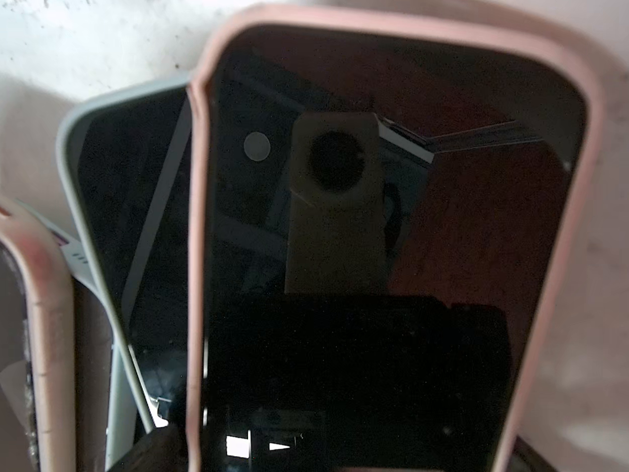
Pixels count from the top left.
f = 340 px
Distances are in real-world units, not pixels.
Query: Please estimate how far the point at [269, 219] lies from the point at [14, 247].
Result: 7.1 cm
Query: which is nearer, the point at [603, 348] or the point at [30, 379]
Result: The point at [603, 348]
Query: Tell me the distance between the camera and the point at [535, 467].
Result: 7.1 cm
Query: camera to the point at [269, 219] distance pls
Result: 8.3 cm
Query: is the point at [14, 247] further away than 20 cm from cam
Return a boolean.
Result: False
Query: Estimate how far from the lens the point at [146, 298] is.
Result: 9.1 cm
